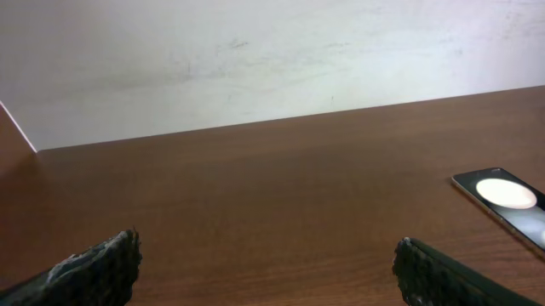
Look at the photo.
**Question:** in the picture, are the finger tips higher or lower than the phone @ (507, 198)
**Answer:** lower

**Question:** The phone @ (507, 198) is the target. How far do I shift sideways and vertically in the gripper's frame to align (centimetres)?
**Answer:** right: 27.7 cm and down: 11.8 cm

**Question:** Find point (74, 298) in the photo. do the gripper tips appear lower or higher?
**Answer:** higher

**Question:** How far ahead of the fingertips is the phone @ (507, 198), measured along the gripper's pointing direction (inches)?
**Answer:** 7.7 in

